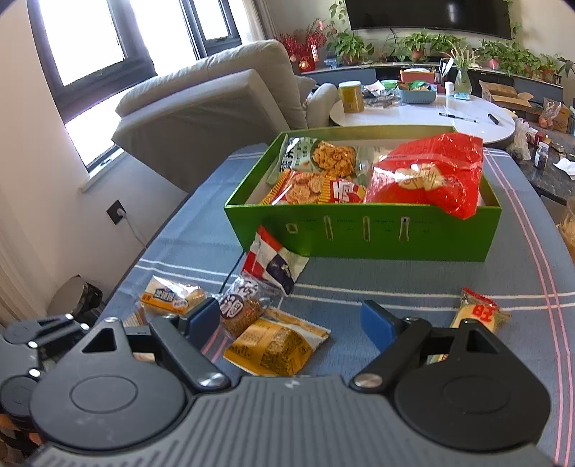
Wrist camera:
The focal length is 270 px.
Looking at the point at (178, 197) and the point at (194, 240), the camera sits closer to the point at (194, 240).
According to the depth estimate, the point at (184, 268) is 33cm from the camera.
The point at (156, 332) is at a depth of 8cm.
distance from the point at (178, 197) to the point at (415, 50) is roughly 219cm
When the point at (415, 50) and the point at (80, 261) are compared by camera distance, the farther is the point at (415, 50).
